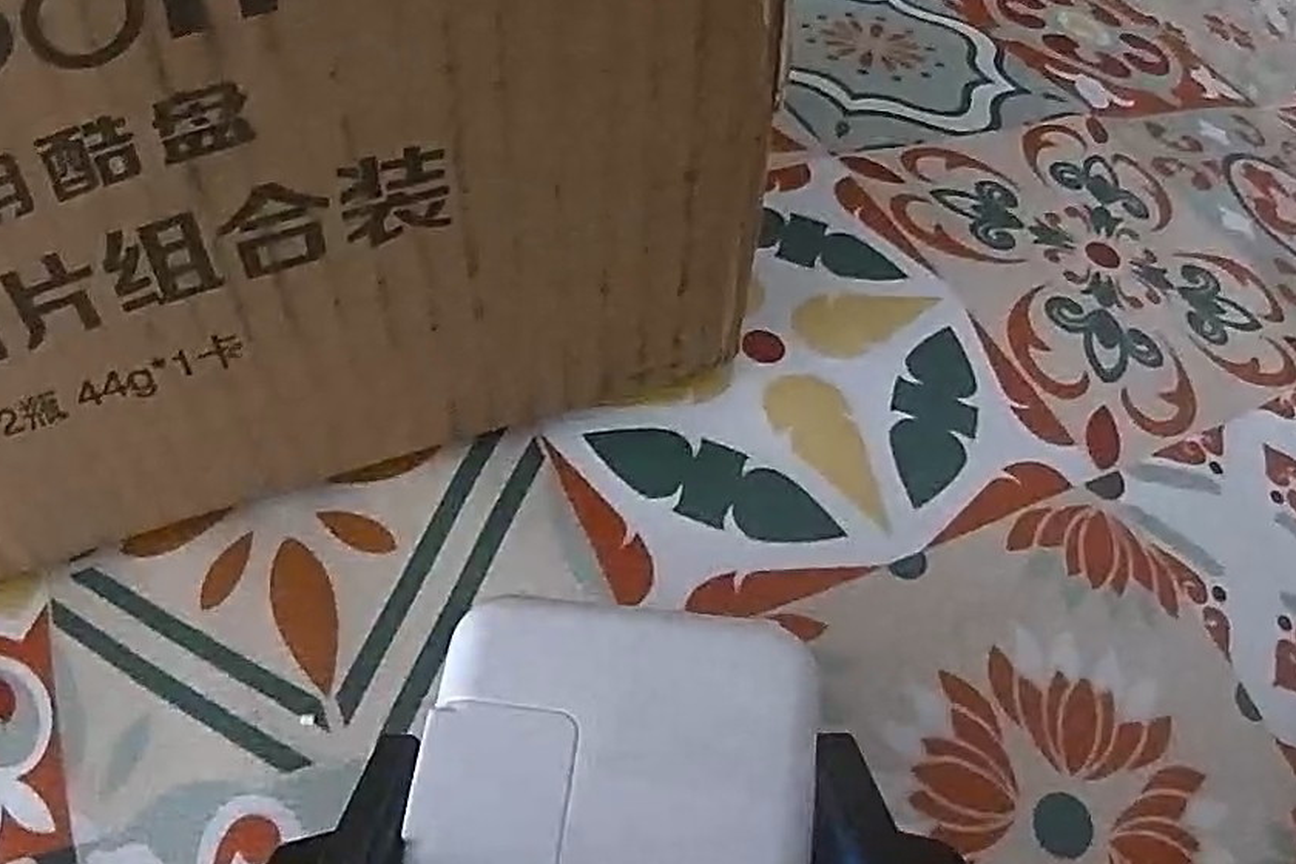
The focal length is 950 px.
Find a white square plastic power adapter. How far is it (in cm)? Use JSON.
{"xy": [610, 803], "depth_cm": 9.2}
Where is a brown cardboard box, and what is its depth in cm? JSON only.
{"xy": [130, 2], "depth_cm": 7.5}
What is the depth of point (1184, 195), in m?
0.21
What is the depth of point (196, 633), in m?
0.14
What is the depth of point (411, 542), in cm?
14.9
